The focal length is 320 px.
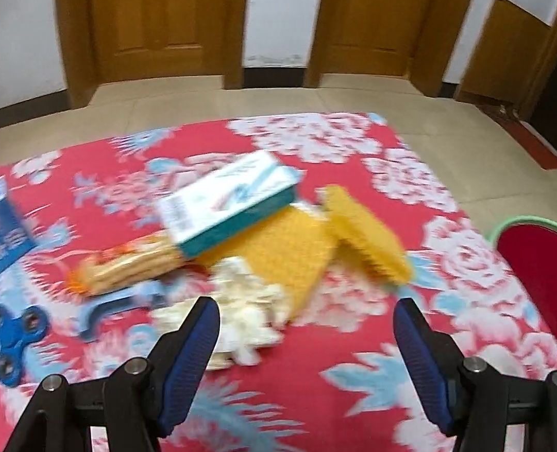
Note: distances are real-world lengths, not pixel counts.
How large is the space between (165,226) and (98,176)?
0.116m

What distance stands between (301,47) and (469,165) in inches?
42.47

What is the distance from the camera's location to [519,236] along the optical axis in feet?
1.201

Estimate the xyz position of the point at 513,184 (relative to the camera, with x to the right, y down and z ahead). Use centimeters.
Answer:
(123.4, -22.0, 132.4)

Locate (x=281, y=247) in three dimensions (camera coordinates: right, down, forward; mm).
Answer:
(2, 15, 217)

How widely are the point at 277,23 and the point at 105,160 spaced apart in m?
1.430

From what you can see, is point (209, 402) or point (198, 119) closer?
point (209, 402)

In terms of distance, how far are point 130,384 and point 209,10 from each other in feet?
5.953

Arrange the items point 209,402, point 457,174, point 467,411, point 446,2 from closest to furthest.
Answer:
point 467,411, point 209,402, point 457,174, point 446,2

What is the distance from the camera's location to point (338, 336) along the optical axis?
8.24 inches

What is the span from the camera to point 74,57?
4.098 feet

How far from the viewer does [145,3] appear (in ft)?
4.255

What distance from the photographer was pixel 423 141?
57.33 inches

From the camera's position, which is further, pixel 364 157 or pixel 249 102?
pixel 249 102

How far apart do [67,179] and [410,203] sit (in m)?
0.371

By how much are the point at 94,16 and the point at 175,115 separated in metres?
0.870

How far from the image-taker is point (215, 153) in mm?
331

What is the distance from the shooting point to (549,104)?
1742 millimetres

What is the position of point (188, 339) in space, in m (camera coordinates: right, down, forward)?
(-0.028, 0.035, 0.090)

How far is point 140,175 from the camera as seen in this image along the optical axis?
301 mm

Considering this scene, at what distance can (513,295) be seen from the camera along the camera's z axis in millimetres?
234

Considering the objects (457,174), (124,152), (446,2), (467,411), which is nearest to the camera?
(467,411)
